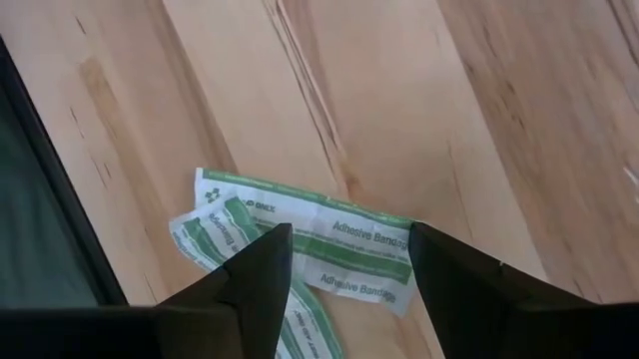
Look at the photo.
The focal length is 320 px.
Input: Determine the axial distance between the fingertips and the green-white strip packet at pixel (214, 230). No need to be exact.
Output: 20 mm.
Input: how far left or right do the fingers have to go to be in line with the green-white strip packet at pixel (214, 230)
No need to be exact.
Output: Left: 56 mm.
